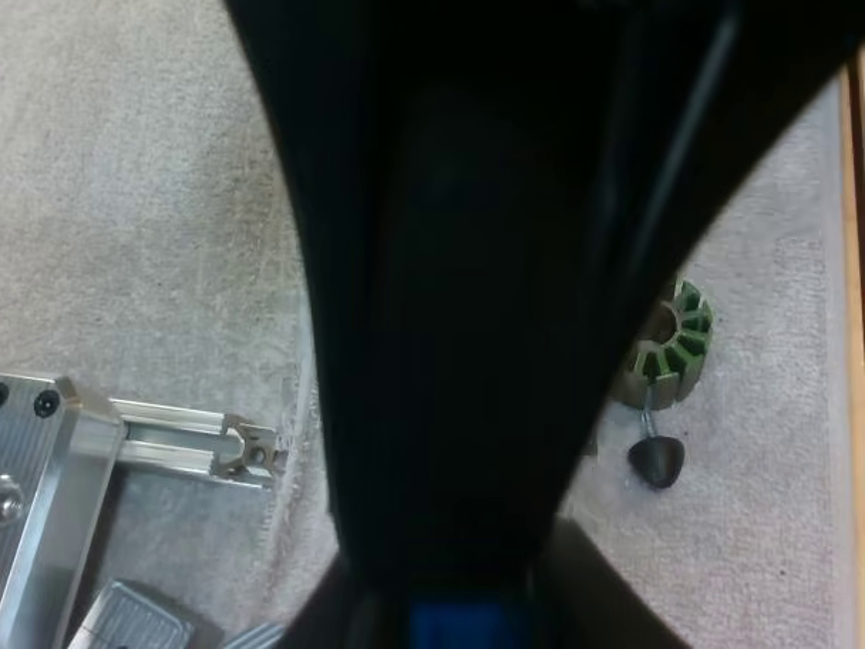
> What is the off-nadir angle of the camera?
23°
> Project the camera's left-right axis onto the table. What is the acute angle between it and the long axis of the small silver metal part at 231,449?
10°
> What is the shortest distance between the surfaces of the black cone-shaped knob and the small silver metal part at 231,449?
13.4 cm
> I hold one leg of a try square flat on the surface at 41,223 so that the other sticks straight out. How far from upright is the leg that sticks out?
0°
